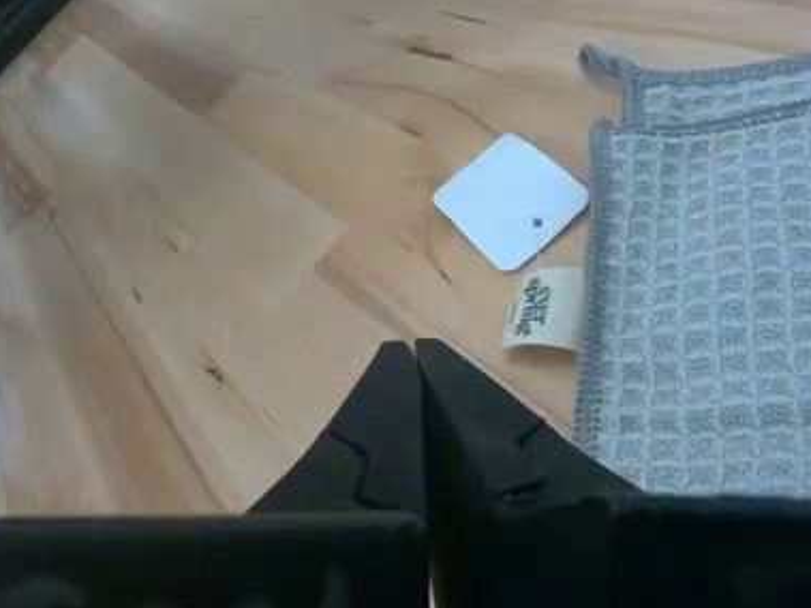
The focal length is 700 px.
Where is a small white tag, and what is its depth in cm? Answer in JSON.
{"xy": [548, 300], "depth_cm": 18.8}
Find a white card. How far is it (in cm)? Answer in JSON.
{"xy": [510, 200], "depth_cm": 22.3}
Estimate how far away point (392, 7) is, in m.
0.329
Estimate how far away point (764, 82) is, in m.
0.191
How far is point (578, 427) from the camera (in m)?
0.163
